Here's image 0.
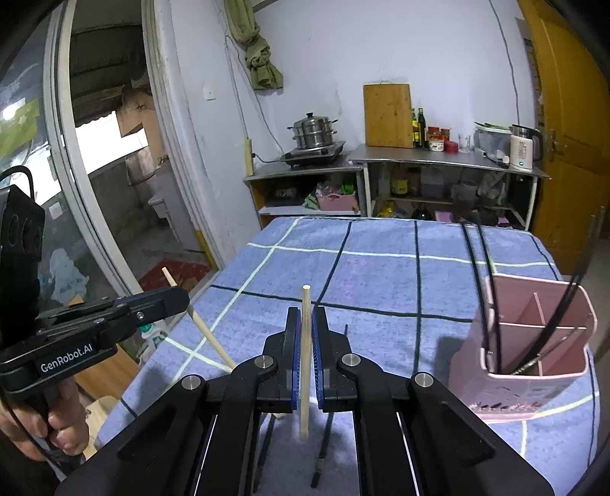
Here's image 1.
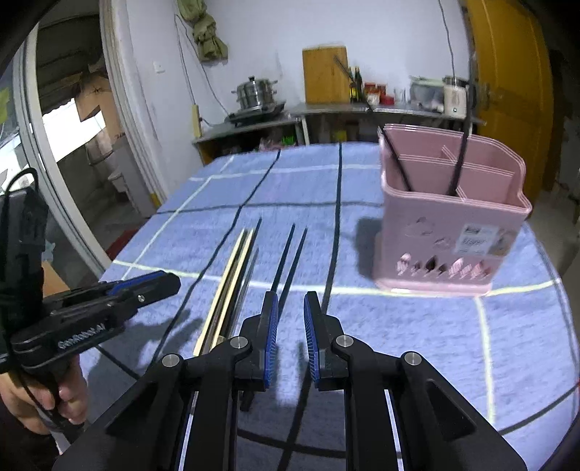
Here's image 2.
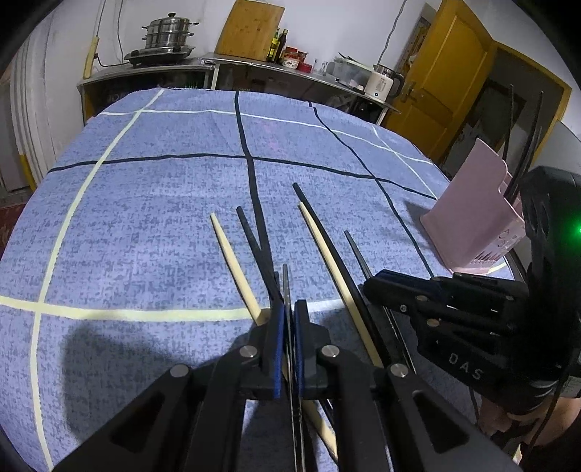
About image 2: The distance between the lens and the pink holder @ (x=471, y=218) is 18.1 centimeters.
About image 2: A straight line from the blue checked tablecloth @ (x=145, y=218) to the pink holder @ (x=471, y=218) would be 30.8 centimeters long.
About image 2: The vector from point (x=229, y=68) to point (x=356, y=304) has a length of 139.4 centimeters.
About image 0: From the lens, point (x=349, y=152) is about 135.5 centimeters away.
